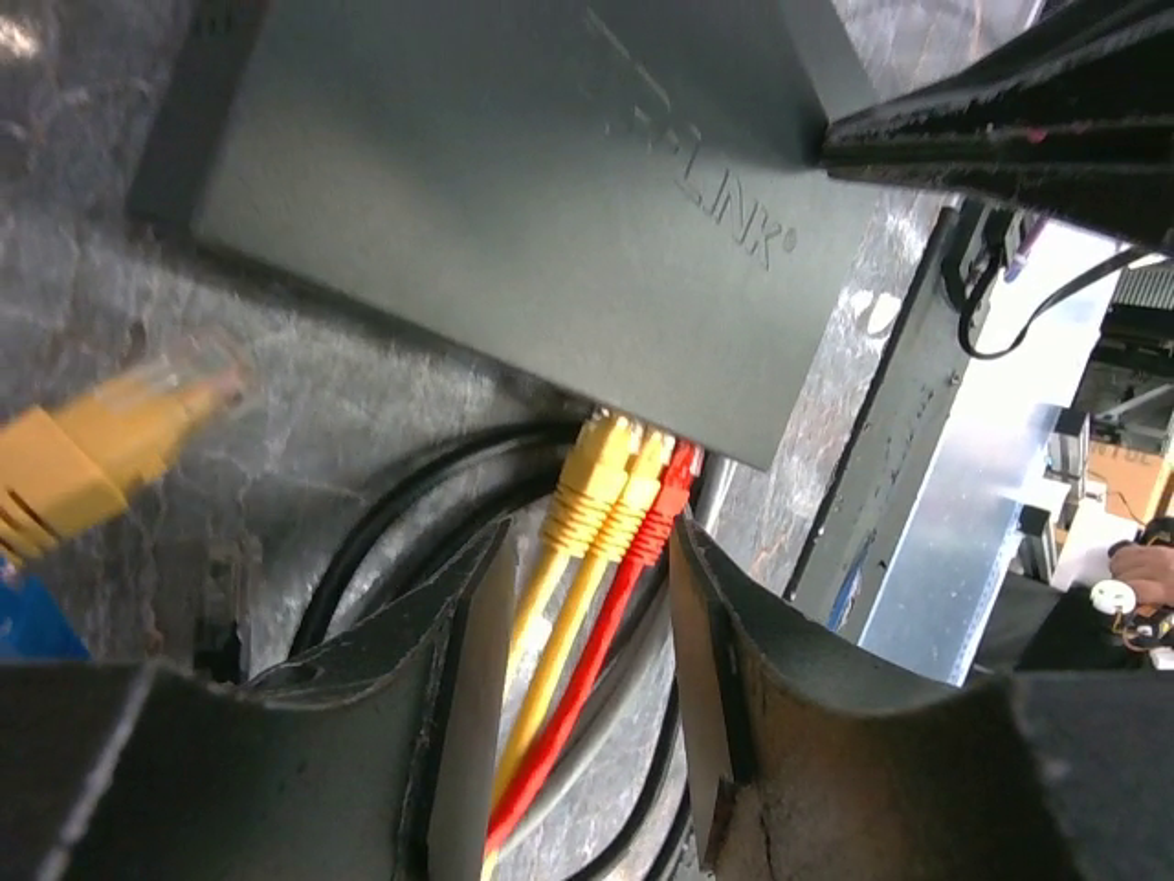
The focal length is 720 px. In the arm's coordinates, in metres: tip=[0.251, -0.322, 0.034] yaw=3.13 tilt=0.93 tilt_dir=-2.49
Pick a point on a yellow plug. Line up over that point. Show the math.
Yellow plug: at (76, 459)
Where the gripper would land: (547, 515)
Offset right in the picture: about -0.081 m
Offset up in the picture: about 0.040 m
Picture right, in the arm's axes = (cos(yaw), sin(yaw)) = (cos(3.13), sin(3.13)) = (-1.000, 0.012)
Picture up, in the arm's axes = (-sin(yaw), cos(yaw)) = (-0.012, -1.000)
Move = offset right * picture right + offset up * picture up = -0.081 * (-1.000, 0.012) + 0.040 * (-0.012, -1.000) = (0.081, -0.041) m
New position = tip + move = (0.251, -0.322) + (0.081, -0.041) = (0.332, -0.363) m
Length of the move = sqrt(0.081^2 + (-0.041)^2) = 0.091 m
Lined up before the move (within 0.02 m)? 0.091 >= 0.02, so no
